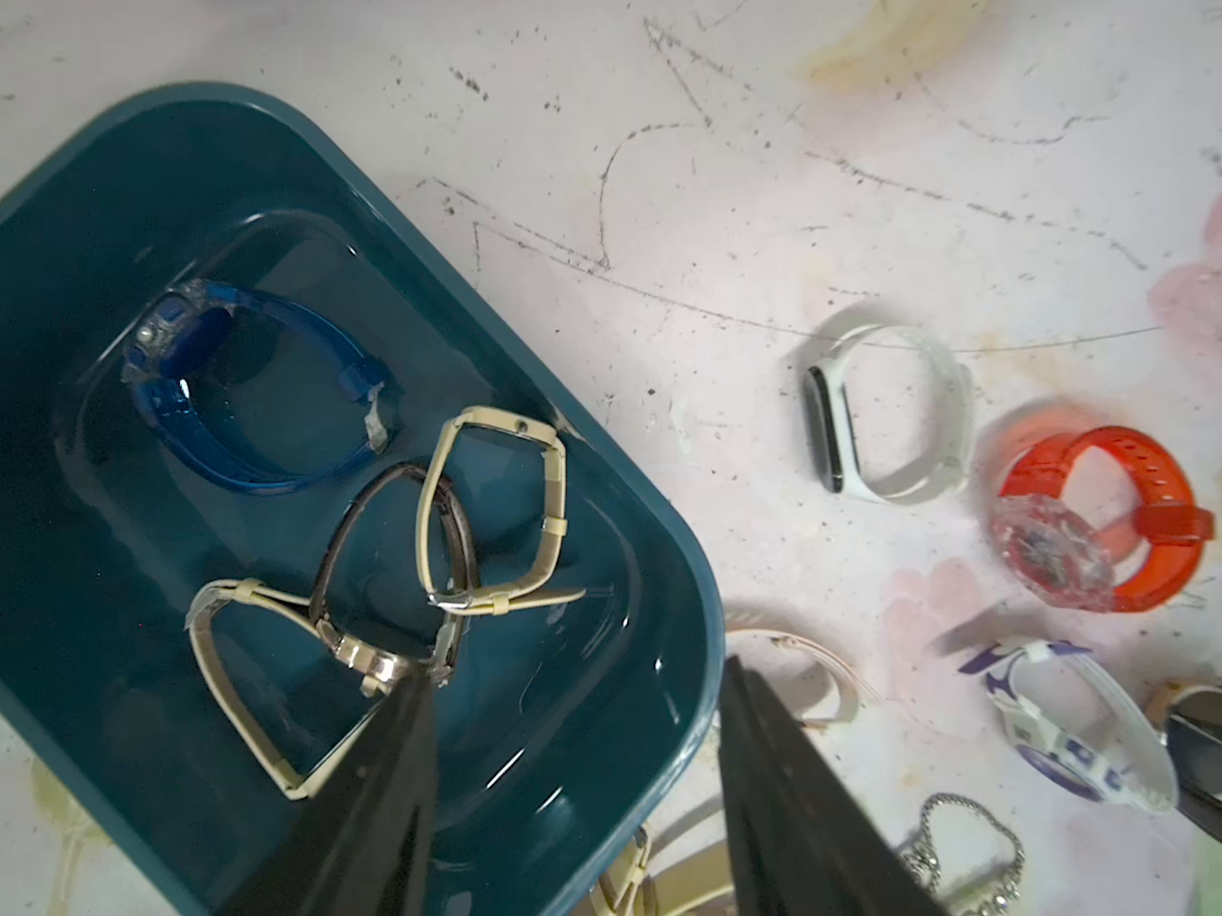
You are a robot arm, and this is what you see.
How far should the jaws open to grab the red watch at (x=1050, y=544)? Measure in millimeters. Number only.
76
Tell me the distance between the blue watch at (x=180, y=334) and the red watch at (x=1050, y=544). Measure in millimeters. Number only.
315
